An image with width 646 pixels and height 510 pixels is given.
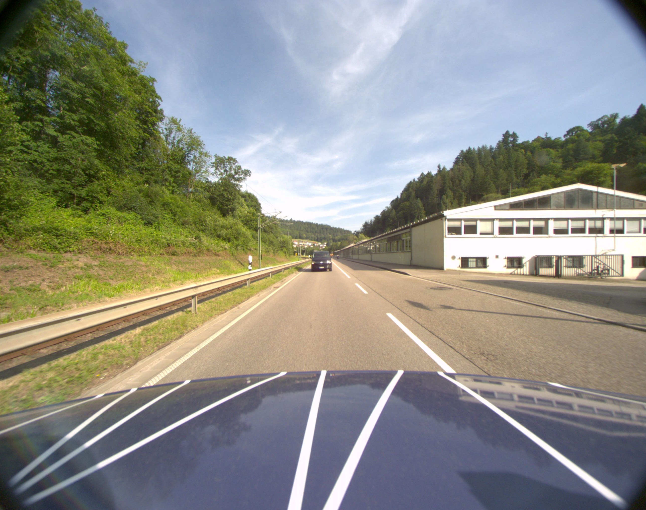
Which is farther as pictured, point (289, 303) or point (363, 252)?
point (363, 252)

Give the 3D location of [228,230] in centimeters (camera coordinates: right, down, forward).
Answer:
(-1625, -448, 3833)

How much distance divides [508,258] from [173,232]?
3201cm

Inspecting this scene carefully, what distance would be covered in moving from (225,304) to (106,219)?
19606mm

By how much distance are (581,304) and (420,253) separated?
15.1 m

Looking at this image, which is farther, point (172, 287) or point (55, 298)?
point (172, 287)

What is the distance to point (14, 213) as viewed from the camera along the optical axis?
1123 centimetres

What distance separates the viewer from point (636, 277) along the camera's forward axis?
1695 centimetres

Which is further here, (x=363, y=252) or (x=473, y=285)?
(x=363, y=252)

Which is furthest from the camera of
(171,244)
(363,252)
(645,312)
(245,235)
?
(363,252)

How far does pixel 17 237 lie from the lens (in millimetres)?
10363

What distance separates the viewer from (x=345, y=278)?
15142mm

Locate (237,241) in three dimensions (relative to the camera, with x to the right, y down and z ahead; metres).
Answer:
(-15.09, -2.72, 39.50)

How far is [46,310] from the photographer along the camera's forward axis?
26.1 feet

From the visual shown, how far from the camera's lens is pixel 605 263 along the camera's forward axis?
16.9 meters

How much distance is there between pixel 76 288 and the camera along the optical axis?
988cm

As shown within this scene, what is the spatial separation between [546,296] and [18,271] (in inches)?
773

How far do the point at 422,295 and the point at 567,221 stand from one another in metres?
17.2

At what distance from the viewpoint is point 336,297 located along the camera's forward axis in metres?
8.64

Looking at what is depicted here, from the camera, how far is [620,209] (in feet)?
55.4

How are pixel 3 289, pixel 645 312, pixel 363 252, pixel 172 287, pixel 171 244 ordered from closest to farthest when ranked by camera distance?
pixel 645 312, pixel 3 289, pixel 172 287, pixel 171 244, pixel 363 252

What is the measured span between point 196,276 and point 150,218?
1324 cm

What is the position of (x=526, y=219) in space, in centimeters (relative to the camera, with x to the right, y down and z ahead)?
(1511, -283, 1690)
